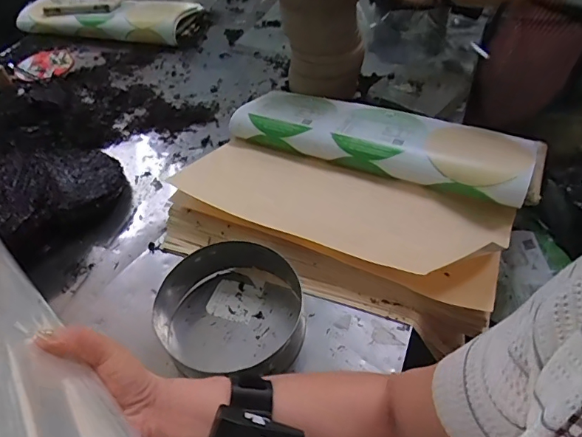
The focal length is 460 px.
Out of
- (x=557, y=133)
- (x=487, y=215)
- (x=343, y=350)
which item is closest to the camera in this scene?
(x=343, y=350)

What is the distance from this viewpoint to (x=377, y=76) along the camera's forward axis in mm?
990

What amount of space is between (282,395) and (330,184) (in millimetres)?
418

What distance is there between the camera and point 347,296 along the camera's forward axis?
603 mm

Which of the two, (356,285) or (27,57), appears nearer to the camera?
(356,285)

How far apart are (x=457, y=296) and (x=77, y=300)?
51.5cm

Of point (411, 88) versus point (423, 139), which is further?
point (411, 88)

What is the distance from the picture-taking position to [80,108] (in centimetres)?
97.7

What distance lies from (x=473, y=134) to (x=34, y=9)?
118.7cm

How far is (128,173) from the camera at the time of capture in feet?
2.692

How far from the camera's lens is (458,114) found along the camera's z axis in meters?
0.874

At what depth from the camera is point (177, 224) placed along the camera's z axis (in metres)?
0.712

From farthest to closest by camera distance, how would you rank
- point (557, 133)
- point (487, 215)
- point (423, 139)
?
point (557, 133) → point (423, 139) → point (487, 215)

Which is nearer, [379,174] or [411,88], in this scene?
[379,174]

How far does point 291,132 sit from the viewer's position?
777 millimetres

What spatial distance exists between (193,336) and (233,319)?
0.055 meters

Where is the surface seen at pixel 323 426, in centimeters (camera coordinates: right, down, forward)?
(2.7, 17.0, 37.3)

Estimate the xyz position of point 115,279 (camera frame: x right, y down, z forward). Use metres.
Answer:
(-0.257, 0.089, 0.667)

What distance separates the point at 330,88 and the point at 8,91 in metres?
0.730

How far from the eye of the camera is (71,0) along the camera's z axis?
1.240m

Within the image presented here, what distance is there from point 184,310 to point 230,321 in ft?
0.223

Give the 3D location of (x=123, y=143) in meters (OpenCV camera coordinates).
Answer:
(-0.321, -0.144, 0.876)

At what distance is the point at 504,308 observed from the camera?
0.690 meters
